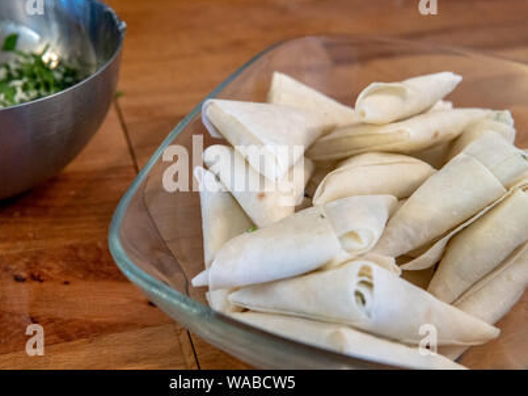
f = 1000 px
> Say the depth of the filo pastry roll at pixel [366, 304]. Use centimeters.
42.6
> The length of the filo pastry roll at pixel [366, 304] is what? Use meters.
0.115
